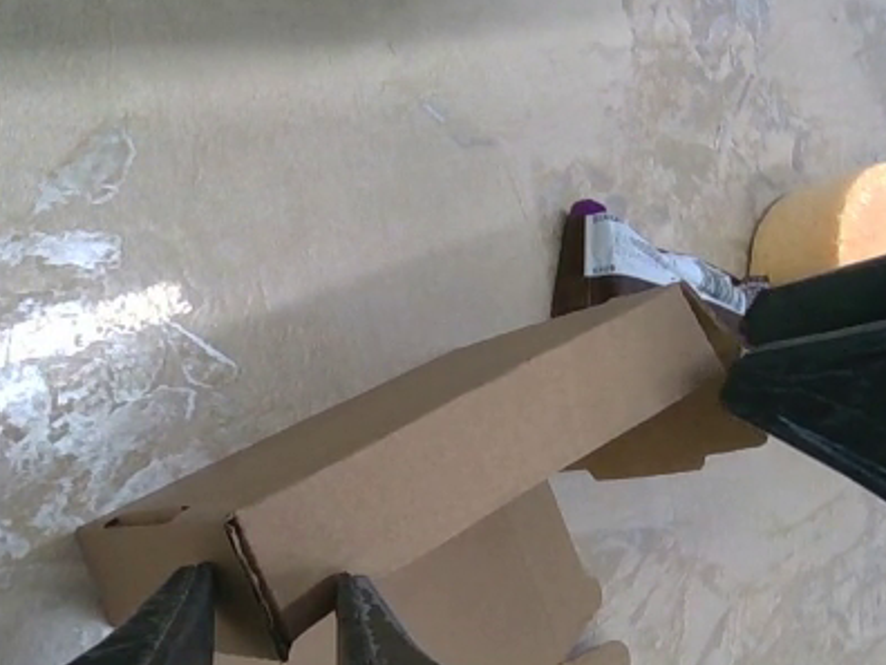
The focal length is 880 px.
How far does the hand need to go straight ahead to be even with the box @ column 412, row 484 in meters?
0.019 m.
is the box left of the jaws
Nope.
